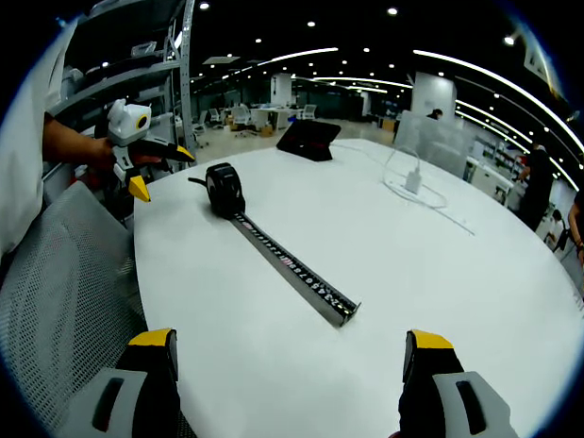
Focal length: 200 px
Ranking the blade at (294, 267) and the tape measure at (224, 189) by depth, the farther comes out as the tape measure.
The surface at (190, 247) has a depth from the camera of 26.6 centimetres.
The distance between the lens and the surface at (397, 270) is 24.0 centimetres.
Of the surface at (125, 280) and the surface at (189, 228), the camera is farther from the surface at (189, 228).
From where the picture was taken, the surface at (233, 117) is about 435.6 centimetres away.
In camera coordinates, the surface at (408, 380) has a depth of 5.7 centimetres.
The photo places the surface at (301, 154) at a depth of 64.4 centimetres.
